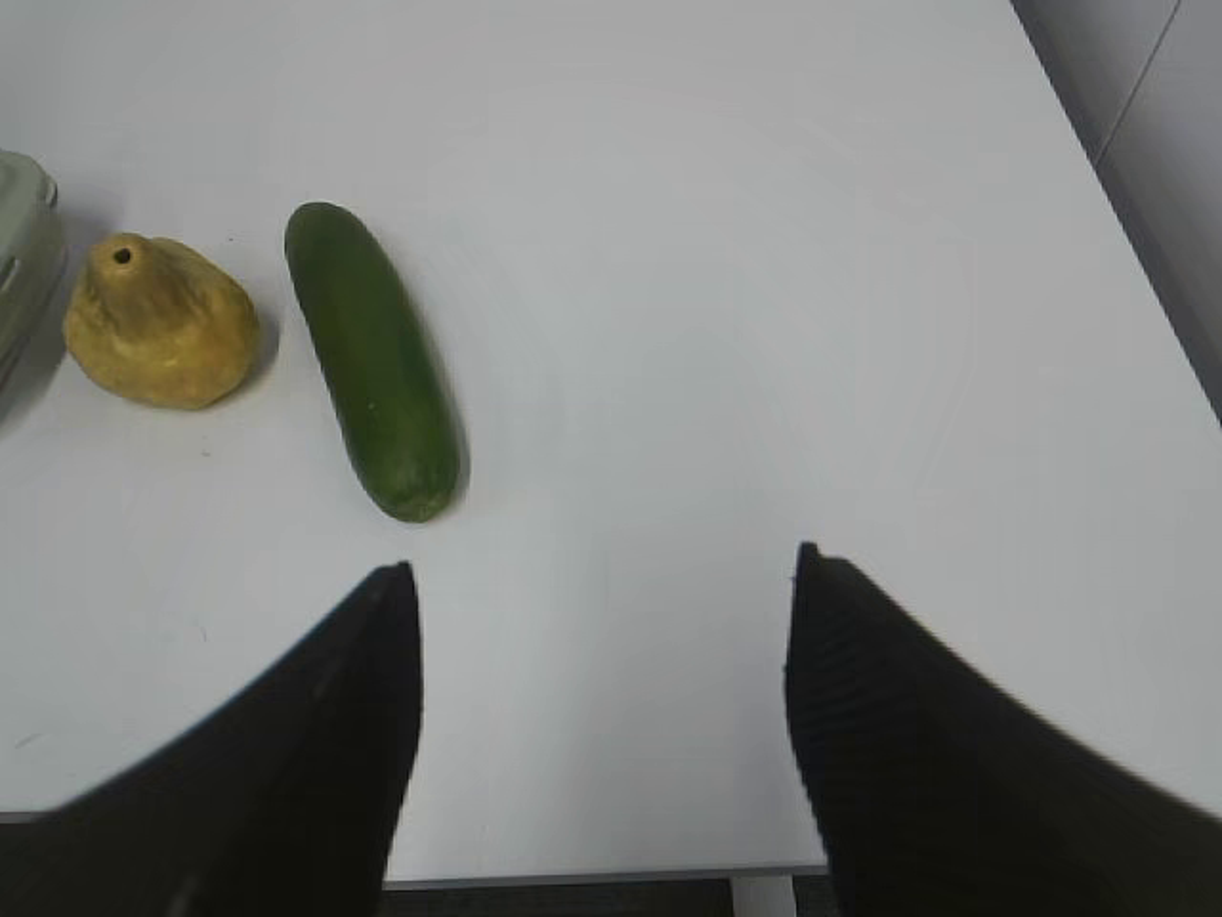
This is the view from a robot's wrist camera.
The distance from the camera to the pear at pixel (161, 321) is 356 mm.
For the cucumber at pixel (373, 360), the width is 45 mm.
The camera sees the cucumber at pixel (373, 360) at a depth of 368 mm.
